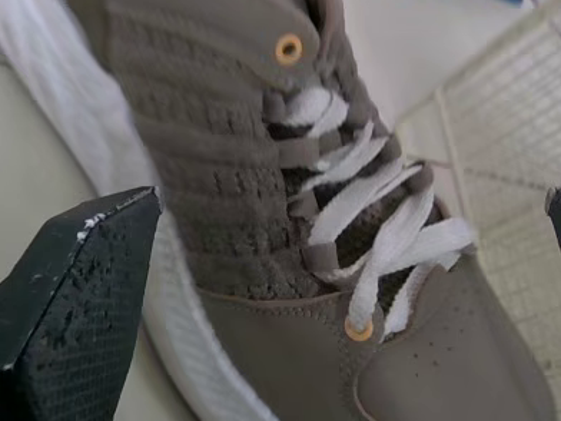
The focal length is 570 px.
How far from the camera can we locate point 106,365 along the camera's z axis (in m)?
0.078

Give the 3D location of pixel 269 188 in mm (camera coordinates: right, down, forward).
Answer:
(-3, -6, 149)

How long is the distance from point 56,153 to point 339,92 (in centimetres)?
9.1

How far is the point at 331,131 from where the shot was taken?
159mm

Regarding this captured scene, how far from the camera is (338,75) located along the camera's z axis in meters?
0.165

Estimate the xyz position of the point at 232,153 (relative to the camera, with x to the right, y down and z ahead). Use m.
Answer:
(-0.012, -0.015, 0.148)

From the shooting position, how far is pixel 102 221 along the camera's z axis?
0.078 m

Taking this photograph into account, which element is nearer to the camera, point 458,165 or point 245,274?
point 245,274

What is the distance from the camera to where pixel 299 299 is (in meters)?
0.149

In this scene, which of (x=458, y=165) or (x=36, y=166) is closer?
(x=36, y=166)

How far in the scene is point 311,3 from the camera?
0.535 ft

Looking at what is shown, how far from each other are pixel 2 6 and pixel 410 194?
5.54 inches

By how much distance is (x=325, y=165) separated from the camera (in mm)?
156

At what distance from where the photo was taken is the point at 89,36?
162mm

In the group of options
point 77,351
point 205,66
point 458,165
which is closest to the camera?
point 77,351

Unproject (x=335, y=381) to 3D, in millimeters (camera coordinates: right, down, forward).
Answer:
(15, 44, 151)

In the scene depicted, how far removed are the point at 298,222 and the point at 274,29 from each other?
0.051m

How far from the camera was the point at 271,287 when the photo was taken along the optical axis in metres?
0.149

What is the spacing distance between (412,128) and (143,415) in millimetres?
221

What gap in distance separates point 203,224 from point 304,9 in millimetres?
67

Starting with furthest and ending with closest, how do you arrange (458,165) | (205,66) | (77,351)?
(458,165), (205,66), (77,351)

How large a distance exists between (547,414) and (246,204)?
0.385 feet

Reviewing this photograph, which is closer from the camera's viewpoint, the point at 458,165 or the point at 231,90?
the point at 231,90
